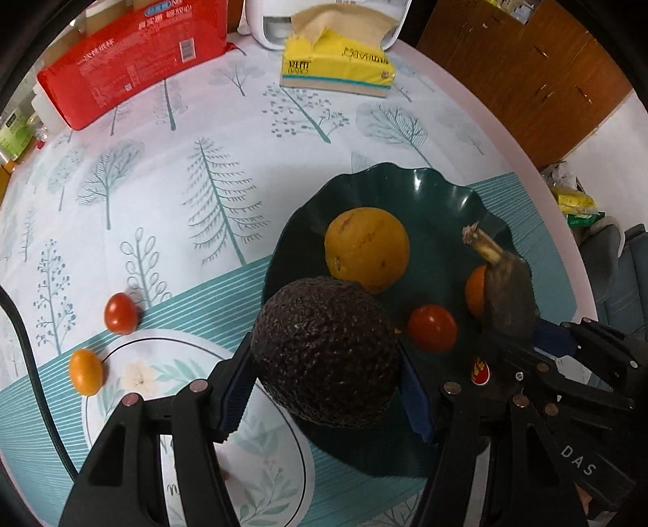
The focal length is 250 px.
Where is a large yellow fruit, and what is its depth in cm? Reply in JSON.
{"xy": [367, 248], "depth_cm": 12.8}
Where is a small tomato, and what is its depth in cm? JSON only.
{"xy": [120, 313], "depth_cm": 12.7}
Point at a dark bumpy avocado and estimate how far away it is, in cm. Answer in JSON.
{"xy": [326, 350], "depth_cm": 7.6}
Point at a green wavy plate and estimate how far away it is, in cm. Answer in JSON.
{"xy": [404, 191], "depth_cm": 18.9}
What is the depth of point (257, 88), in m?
0.23
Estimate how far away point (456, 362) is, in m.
0.16
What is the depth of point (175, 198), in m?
0.18
